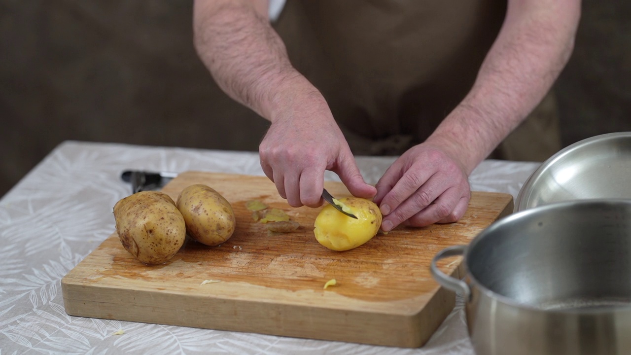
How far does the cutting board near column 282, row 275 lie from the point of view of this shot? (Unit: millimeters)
approximately 1078 mm
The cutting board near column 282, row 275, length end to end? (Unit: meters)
approximately 0.440 m
